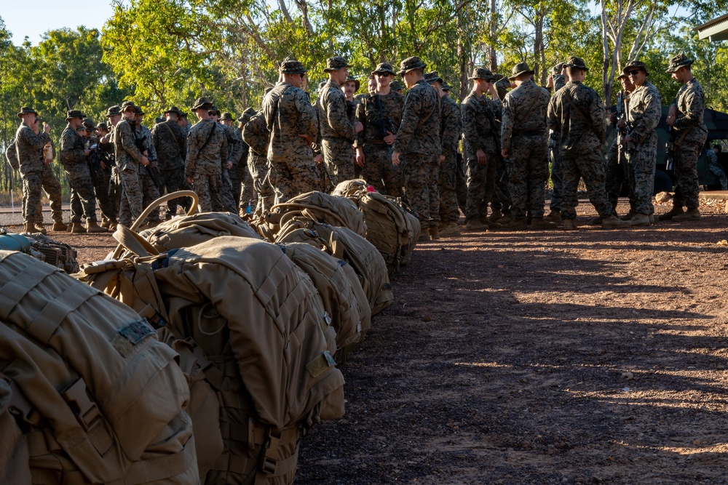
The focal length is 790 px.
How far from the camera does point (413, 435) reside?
366 cm

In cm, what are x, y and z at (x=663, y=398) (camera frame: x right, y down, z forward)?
(152, 79, 399)

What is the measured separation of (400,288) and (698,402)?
363 cm

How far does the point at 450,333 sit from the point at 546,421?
185 cm

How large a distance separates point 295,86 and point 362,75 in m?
11.9

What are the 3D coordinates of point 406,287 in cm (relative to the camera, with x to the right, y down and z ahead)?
(40, 42, 731)

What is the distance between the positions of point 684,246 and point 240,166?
923 centimetres

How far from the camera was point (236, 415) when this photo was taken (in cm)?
265

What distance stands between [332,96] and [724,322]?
5896 millimetres

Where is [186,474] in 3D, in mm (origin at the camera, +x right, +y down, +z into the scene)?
(-460, 603, 2041)

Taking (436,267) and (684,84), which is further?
(684,84)

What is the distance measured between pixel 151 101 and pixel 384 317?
2050 cm

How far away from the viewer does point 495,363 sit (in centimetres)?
479

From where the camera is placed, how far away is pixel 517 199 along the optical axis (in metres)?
11.1

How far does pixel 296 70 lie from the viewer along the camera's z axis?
890cm

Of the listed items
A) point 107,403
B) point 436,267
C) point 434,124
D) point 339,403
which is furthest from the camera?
point 434,124

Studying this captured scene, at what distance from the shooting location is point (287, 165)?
921 centimetres

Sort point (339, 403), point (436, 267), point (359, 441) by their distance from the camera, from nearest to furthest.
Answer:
point (339, 403) → point (359, 441) → point (436, 267)

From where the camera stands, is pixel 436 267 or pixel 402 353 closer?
pixel 402 353

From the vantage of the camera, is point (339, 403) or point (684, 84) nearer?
point (339, 403)

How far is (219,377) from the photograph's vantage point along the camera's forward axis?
2.62 m

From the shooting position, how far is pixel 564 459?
10.9 ft

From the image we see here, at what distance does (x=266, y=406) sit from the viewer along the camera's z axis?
2.62 meters
